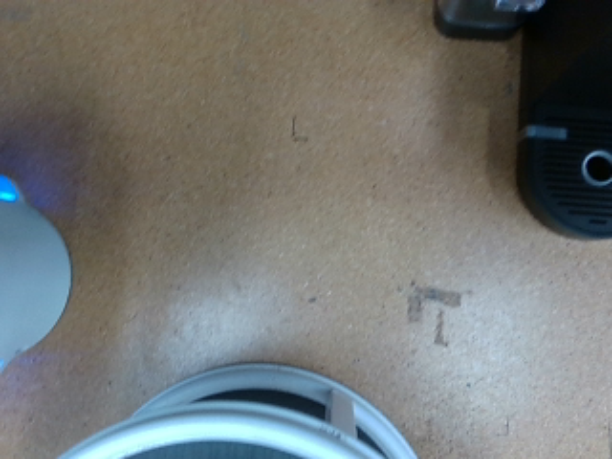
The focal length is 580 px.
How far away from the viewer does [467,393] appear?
19.63 inches

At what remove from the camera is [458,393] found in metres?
0.499

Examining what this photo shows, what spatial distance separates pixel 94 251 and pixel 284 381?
0.206 metres

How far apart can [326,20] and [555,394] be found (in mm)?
383

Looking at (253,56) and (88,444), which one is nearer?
(88,444)

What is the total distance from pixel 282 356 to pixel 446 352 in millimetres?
141

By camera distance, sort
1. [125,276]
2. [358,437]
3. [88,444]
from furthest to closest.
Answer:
1. [125,276]
2. [358,437]
3. [88,444]

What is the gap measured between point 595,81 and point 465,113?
0.118 metres

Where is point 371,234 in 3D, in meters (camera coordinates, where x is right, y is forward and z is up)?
(0.050, 0.515, -0.005)

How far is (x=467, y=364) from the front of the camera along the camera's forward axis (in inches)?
19.72

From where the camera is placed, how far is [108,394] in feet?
1.681

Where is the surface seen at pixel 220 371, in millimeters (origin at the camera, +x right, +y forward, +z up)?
(-79, 492, -120)

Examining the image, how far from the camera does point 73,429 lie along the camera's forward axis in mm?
511

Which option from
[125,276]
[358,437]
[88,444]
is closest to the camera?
[88,444]

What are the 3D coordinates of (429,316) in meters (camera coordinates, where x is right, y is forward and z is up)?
(0.098, 0.506, -0.076)

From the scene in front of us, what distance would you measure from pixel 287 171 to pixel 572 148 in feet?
0.787

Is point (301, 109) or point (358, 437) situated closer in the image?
point (358, 437)

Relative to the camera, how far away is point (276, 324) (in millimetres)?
512

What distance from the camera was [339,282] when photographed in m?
0.512

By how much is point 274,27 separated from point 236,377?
12.29 inches

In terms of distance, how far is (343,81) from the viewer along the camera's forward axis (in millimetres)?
530

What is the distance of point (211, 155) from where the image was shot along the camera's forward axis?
0.529m
